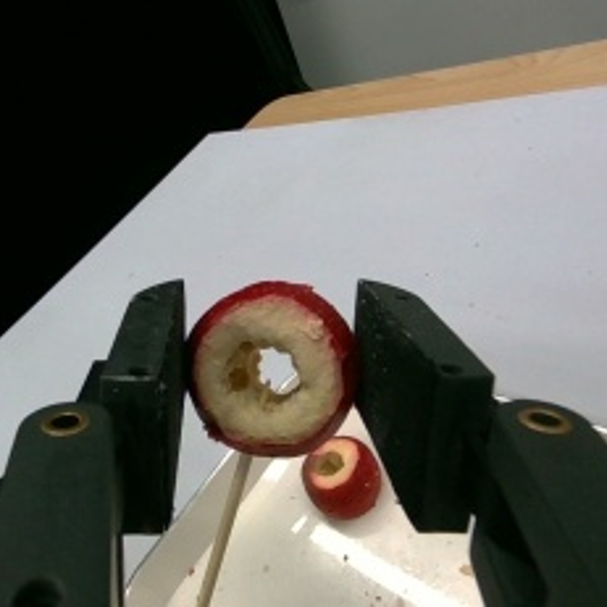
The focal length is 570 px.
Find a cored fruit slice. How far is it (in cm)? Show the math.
Pixel: (274, 316)
Edge pixels: (271, 282), (271, 455)
Apparent span = 455 - 282 = 173 px
True span: about 2.5 cm
Depth = focal length * true span / apparent span = 570 * 2.5 / 173 = 8.2 cm
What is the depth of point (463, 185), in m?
0.323
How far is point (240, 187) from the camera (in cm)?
47.8
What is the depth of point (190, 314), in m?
0.375
